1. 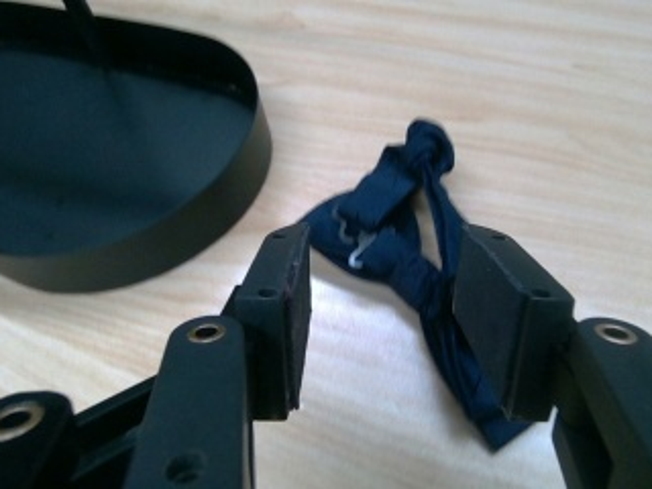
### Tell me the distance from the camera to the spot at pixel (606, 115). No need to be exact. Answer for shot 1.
The spot at pixel (606, 115) appears at a camera distance of 220 mm.

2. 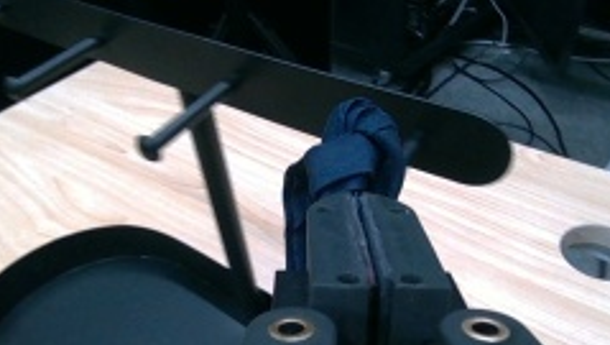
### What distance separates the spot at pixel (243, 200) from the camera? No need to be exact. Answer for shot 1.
The range from the camera to the spot at pixel (243, 200) is 202 mm.

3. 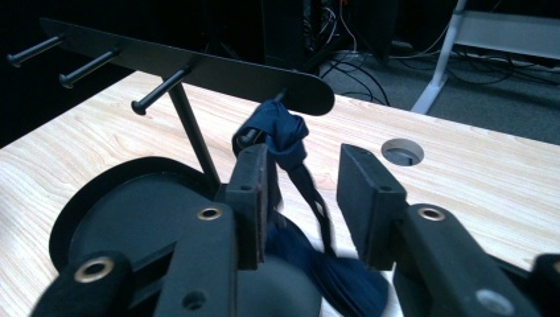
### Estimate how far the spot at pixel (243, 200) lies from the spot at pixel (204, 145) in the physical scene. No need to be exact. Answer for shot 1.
The distance of the spot at pixel (204, 145) from the spot at pixel (243, 200) is about 54 mm.

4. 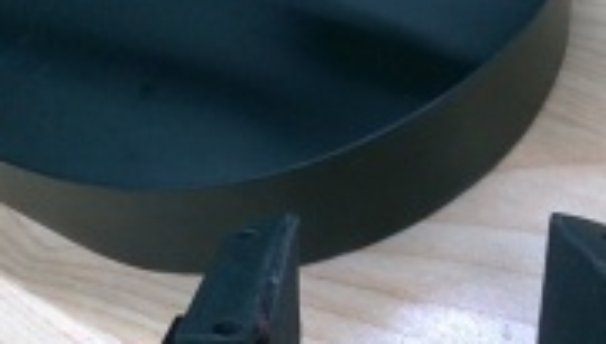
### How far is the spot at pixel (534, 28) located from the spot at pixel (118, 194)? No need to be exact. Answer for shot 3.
A string stretched from the spot at pixel (534, 28) to the spot at pixel (118, 194) would measure 1576 mm.

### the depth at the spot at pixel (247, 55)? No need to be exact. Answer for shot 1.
The camera is separated from the spot at pixel (247, 55) by 287 mm.

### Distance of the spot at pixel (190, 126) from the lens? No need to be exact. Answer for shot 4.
Looking through the camera, the spot at pixel (190, 126) is about 182 mm away.

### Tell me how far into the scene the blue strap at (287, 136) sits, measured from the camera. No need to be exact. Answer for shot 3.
The range from the camera to the blue strap at (287, 136) is 122 mm.

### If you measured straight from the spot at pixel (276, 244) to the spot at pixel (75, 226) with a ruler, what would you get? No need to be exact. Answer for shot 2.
From the spot at pixel (276, 244) to the spot at pixel (75, 226) it is 160 mm.

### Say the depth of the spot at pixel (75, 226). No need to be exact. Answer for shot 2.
The spot at pixel (75, 226) is at a depth of 420 mm.

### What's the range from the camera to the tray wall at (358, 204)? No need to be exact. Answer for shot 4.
By my estimate, the tray wall at (358, 204) is 138 mm from the camera.

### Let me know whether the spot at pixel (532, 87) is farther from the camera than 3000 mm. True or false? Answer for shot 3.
False.

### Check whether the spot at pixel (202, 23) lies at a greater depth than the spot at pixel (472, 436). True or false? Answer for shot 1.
True.

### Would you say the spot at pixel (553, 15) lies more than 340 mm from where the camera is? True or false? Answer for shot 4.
False.

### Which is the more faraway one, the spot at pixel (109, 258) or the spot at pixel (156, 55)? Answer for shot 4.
When the spot at pixel (109, 258) and the spot at pixel (156, 55) are compared by camera distance, the farther is the spot at pixel (156, 55).

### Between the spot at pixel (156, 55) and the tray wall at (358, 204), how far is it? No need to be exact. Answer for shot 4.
A straight line from the tray wall at (358, 204) to the spot at pixel (156, 55) would be 88 mm long.

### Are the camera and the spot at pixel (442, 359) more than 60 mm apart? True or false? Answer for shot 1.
True.

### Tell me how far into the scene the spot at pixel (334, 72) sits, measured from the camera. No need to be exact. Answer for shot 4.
The range from the camera to the spot at pixel (334, 72) is 182 mm.

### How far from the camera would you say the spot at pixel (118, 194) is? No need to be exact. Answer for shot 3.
The camera depth at the spot at pixel (118, 194) is 352 mm.

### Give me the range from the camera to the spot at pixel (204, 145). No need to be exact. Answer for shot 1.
By my estimate, the spot at pixel (204, 145) is 236 mm from the camera.

